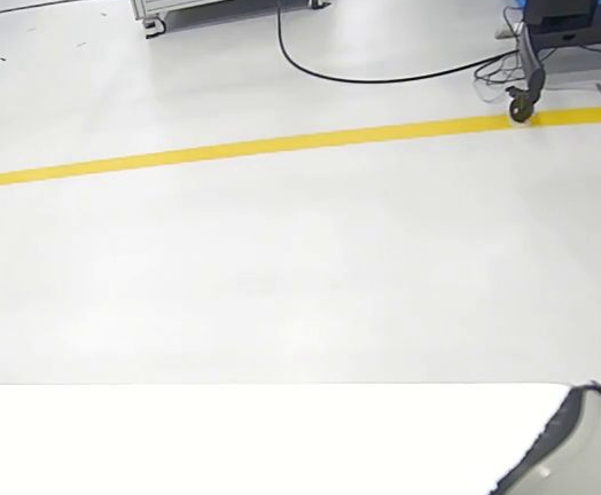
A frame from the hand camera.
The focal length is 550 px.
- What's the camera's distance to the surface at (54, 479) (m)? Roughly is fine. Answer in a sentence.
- The camera depth at the surface at (54, 479) is 0.4 metres.
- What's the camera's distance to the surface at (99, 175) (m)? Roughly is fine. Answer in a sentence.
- The camera depth at the surface at (99, 175) is 2.1 metres.
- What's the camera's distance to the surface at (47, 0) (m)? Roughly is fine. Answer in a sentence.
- The camera depth at the surface at (47, 0) is 3.8 metres.
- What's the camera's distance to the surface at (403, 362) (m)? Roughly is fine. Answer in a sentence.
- The camera depth at the surface at (403, 362) is 1.3 metres.
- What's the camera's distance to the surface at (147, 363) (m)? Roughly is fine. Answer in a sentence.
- The camera depth at the surface at (147, 363) is 1.3 metres.
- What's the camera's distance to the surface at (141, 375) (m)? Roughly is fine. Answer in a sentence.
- The camera depth at the surface at (141, 375) is 1.3 metres.
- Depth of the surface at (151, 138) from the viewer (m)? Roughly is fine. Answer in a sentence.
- From the lens, the surface at (151, 138) is about 2.2 metres away.
